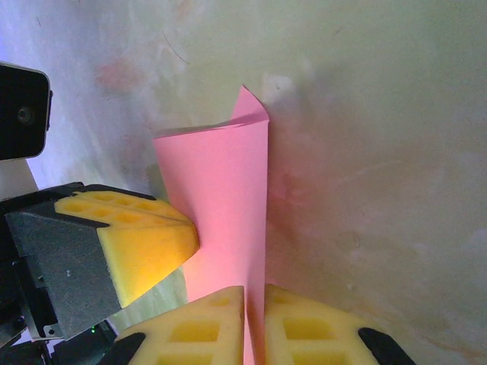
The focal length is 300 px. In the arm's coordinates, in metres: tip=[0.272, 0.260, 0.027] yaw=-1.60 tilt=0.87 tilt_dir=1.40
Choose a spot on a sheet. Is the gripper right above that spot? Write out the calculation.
Sheet: at (229, 191)
Spot straight below the gripper: (284, 278)
Error right in the image ≈ -0.026 m
Error up in the image ≈ 0.025 m
Image right, in the arm's axes = (cos(yaw), sin(yaw)) = (cos(-1.60), sin(-1.60)) = (-0.029, -1.000)
Image up, in the arm's axes = (-sin(yaw), cos(yaw)) = (1.000, -0.029)
Move = error right * image right + error up * image up = -0.026 * (-0.029, -1.000) + 0.025 * (1.000, -0.029) = (0.026, 0.025) m
Goal = tip + move = (0.272, 0.260) + (0.026, 0.025) = (0.298, 0.285) m
Distance to move = sqrt(0.026^2 + 0.025^2) = 0.036 m
Lined up (within 0.02 m)? 0.036 >= 0.02, so no
